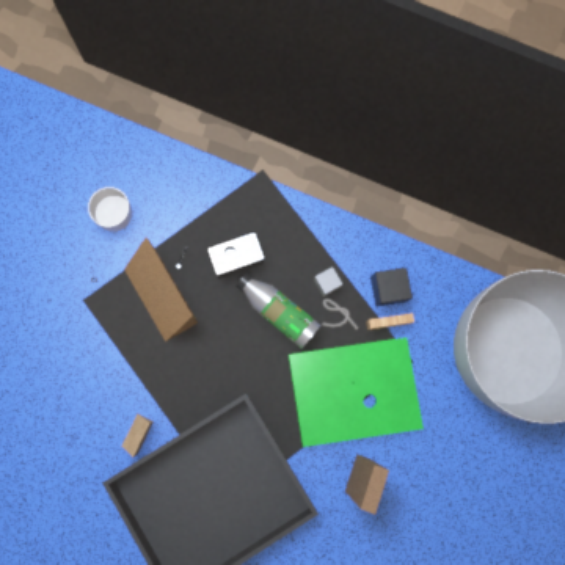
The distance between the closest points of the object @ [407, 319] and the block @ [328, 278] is 7 centimeters.
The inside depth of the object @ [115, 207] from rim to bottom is 4 centimeters.
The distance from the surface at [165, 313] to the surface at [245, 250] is 17 centimeters.
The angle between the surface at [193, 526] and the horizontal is 0°.
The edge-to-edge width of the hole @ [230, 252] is 2 centimeters.
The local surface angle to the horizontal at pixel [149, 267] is 60°.
